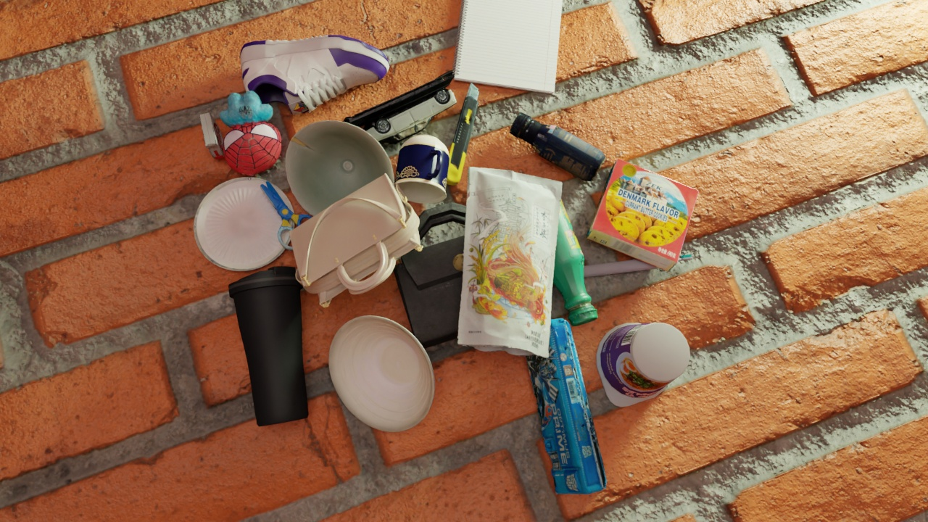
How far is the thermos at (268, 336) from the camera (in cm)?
96.9
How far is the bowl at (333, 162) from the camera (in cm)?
105.1
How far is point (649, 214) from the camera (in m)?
1.045
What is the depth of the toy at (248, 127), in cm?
105.6
